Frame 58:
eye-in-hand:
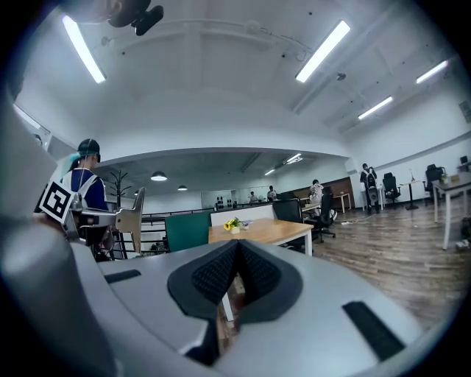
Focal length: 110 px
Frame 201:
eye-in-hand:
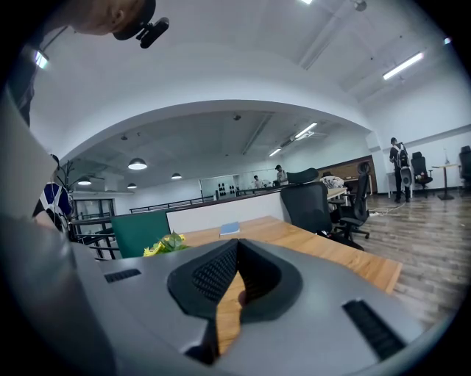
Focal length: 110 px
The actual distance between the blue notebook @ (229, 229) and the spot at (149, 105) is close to 167 cm.
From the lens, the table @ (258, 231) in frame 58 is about 116 cm away.
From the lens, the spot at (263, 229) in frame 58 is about 119 cm away.
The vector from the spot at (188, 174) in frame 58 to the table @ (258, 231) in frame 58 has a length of 604 cm.
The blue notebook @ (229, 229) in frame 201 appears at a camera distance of 82 cm.
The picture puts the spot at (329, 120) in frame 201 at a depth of 173 cm.
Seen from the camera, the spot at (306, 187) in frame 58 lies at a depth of 566 cm.
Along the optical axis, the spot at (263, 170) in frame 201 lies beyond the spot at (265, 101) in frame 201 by 454 cm.
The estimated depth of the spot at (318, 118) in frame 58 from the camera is 292 cm.
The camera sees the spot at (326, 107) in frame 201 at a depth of 146 cm.
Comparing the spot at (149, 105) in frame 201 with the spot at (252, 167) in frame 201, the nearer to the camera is the spot at (149, 105) in frame 201.
